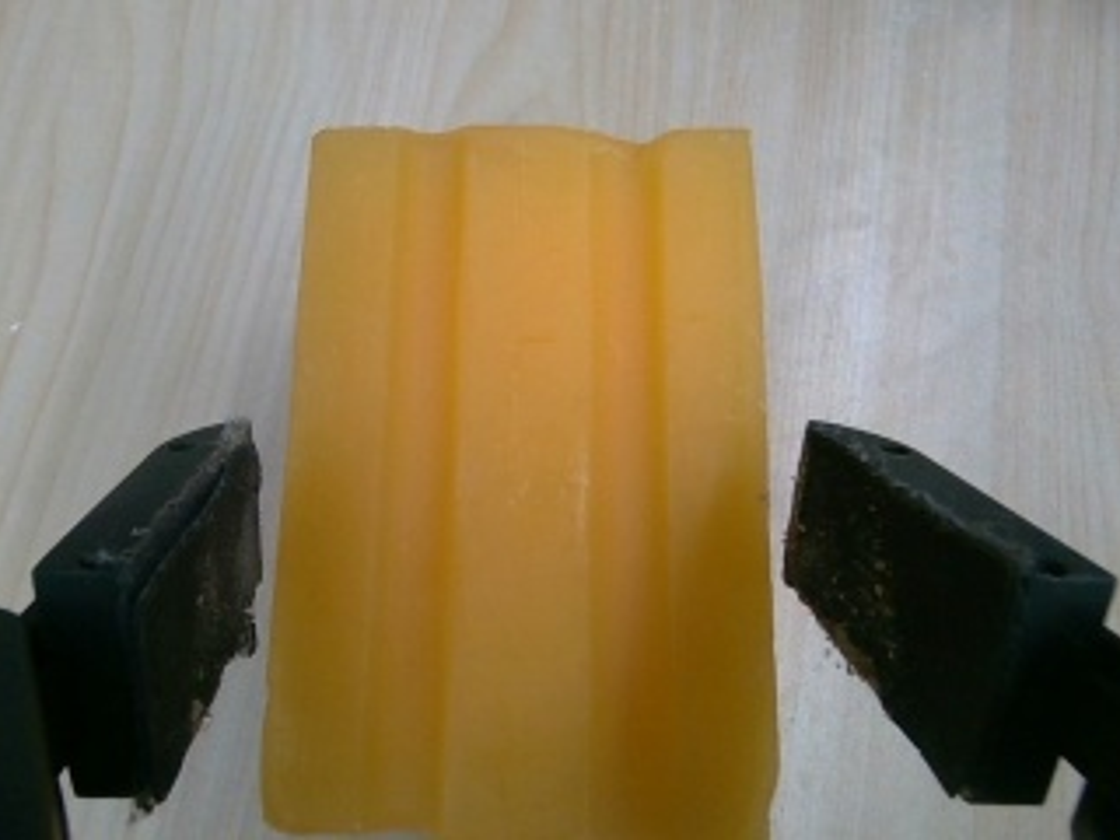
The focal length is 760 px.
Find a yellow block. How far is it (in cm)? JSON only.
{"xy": [523, 659], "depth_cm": 10.5}
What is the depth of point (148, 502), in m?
0.07
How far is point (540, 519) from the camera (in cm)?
10.9
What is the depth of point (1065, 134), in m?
0.21
